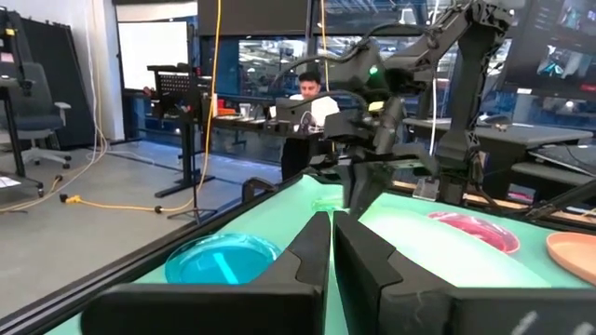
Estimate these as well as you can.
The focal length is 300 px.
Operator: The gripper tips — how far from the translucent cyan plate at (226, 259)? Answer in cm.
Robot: 36 centimeters
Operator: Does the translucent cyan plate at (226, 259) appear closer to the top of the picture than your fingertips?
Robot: no
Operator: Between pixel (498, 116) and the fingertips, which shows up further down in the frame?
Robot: the fingertips
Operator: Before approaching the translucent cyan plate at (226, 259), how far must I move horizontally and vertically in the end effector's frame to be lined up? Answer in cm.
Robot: left by 12 centimeters; down by 21 centimeters
